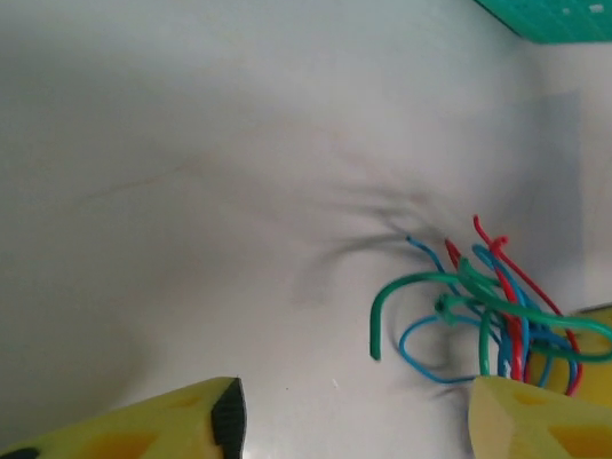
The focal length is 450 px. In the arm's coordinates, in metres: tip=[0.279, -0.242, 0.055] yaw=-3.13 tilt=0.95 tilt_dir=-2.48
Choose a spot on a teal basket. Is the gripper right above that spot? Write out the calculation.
Teal basket: at (557, 0)
Where the gripper would land: (249, 371)
Error right in the picture ~ 0.115 m
Error up in the picture ~ 0.134 m
Picture right, in the arm's axes = (cos(yaw), sin(yaw)) = (cos(-3.13), sin(-3.13)) = (-1.000, -0.012)
Picture up, in the arm's axes = (-sin(yaw), cos(yaw)) = (0.012, -1.000)
Move = error right * picture right + error up * picture up = 0.115 * (-1.000, -0.012) + 0.134 * (0.012, -1.000) = (-0.113, -0.135) m
New position = tip + move = (0.279, -0.242) + (-0.113, -0.135) = (0.166, -0.377) m
Length of the move = sqrt((-0.113)**2 + (-0.135)**2) = 0.176 m
Lined up (within 0.02 m)? 0.176 >= 0.02, so no
